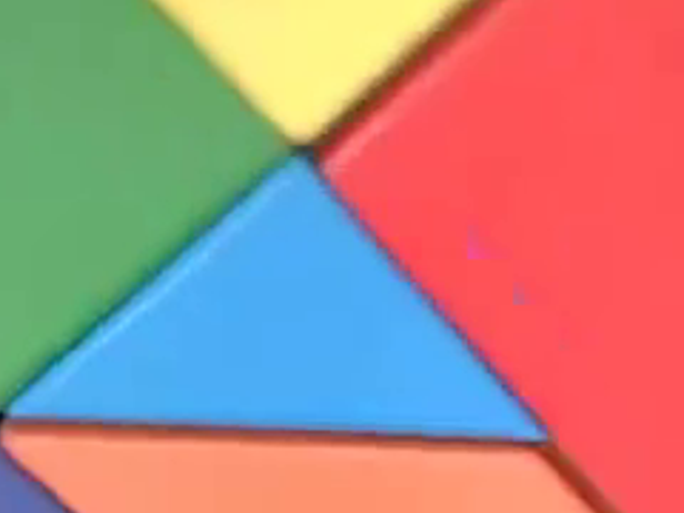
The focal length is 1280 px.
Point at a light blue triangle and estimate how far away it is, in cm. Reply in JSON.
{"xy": [280, 323], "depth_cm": 11.3}
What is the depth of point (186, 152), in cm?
10.6
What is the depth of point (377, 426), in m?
0.12
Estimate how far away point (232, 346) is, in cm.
11.4
